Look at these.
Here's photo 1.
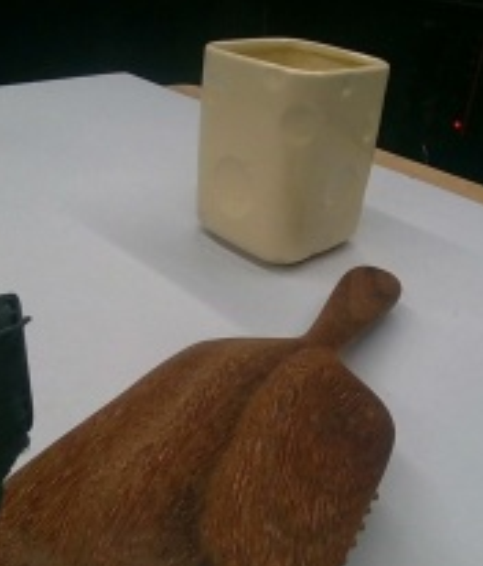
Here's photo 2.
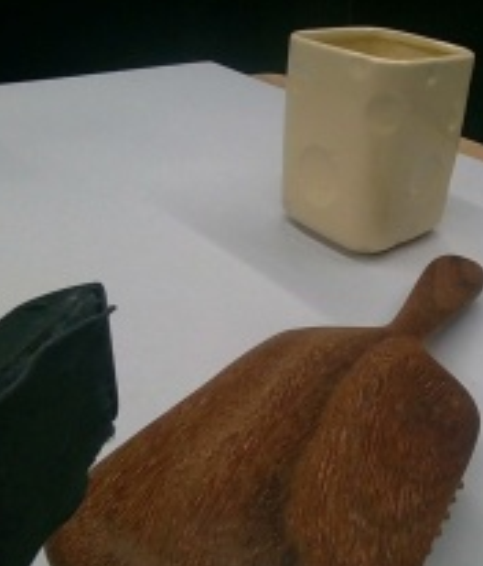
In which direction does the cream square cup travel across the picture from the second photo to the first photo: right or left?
left
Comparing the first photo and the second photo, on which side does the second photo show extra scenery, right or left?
left
